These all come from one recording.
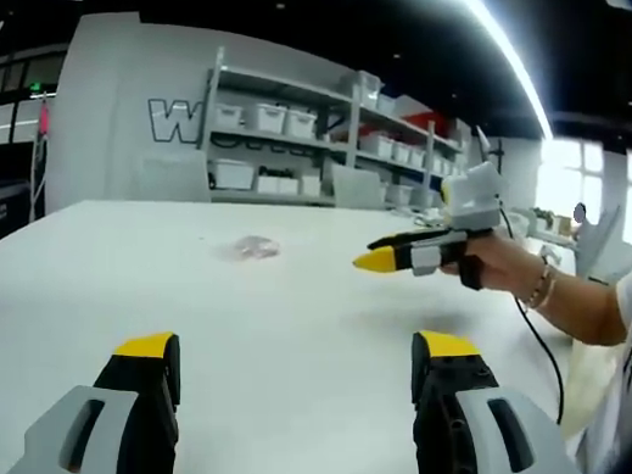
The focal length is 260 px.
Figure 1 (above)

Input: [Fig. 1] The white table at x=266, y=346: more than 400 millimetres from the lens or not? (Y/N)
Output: N
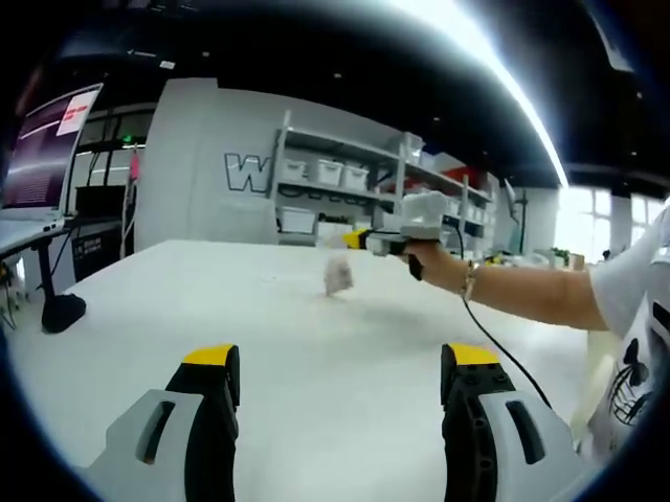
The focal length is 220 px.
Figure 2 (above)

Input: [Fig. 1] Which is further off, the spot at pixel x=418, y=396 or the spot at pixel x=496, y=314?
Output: the spot at pixel x=496, y=314
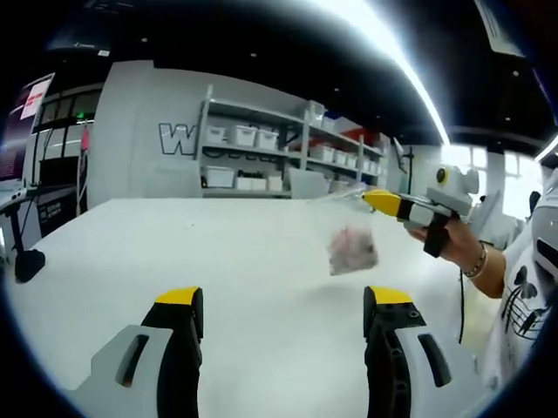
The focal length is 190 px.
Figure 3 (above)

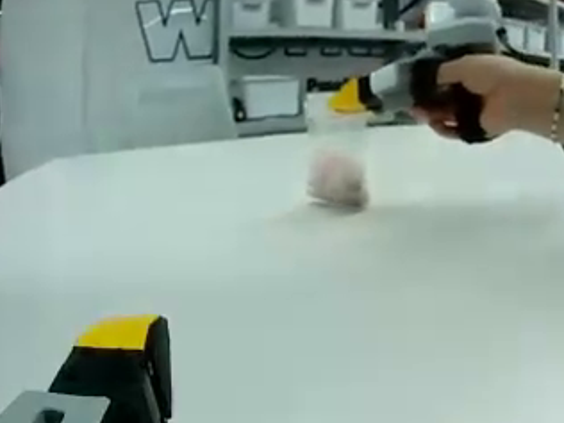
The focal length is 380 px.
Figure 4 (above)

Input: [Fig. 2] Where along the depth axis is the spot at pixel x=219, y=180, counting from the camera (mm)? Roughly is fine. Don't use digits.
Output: two thousand eight hundred thirty-two millimetres
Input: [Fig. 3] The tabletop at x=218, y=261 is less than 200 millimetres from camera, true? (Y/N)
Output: N
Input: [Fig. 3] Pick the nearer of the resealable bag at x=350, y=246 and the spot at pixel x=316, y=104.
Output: the resealable bag at x=350, y=246
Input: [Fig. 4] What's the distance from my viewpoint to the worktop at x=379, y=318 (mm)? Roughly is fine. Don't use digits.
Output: two hundred eighteen millimetres
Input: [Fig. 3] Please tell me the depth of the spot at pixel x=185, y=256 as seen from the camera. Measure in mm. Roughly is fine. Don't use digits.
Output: three hundred fifteen millimetres
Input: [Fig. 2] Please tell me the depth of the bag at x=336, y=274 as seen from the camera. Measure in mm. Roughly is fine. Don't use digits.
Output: four hundred twenty-one millimetres
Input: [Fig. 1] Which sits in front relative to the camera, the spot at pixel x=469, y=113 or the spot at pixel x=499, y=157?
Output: the spot at pixel x=499, y=157
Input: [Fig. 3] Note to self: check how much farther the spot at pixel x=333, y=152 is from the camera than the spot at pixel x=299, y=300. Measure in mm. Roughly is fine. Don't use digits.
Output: three thousand two hundred forty-three millimetres
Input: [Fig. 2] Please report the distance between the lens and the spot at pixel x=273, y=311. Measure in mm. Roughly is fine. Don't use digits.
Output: three hundred fifty-seven millimetres
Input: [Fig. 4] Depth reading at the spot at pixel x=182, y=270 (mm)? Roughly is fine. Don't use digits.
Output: three hundred five millimetres
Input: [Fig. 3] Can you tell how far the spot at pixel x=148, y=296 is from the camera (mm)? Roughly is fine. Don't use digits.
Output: one hundred seventy-five millimetres
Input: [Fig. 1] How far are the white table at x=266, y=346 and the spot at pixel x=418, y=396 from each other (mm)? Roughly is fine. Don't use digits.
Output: one hundred sixty-three millimetres
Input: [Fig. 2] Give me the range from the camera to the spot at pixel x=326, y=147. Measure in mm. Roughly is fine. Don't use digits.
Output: two thousand nine hundred nineteen millimetres
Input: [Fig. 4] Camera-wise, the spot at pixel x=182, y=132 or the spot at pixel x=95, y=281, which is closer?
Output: the spot at pixel x=95, y=281
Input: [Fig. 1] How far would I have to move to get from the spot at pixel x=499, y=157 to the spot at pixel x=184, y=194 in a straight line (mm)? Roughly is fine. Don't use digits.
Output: two thousand six hundred ninety-nine millimetres
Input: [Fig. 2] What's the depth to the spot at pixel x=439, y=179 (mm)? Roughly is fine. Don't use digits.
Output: three thousand four hundred forty-seven millimetres
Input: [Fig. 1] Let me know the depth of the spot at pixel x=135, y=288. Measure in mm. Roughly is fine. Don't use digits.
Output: two hundred fifty-nine millimetres
